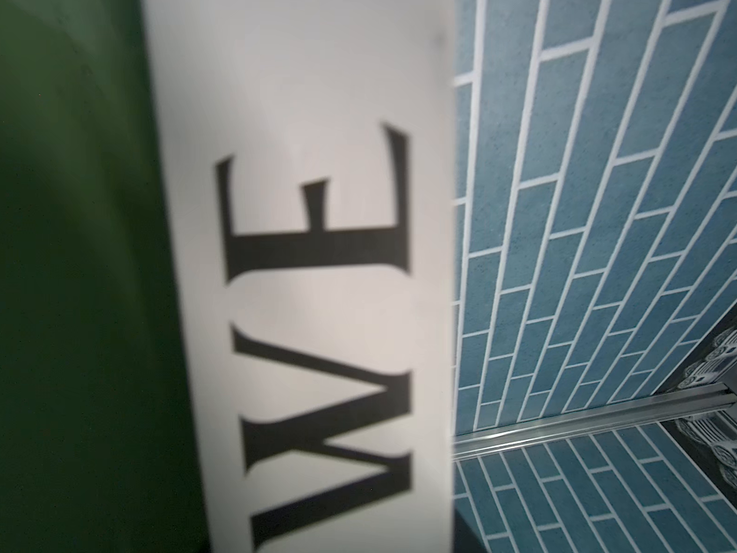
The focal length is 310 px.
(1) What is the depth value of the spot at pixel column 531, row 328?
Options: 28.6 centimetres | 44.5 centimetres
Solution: 44.5 centimetres
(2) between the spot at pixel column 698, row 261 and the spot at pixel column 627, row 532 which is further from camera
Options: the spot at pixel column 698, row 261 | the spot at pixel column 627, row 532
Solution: the spot at pixel column 627, row 532
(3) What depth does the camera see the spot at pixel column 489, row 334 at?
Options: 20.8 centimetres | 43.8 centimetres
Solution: 43.8 centimetres
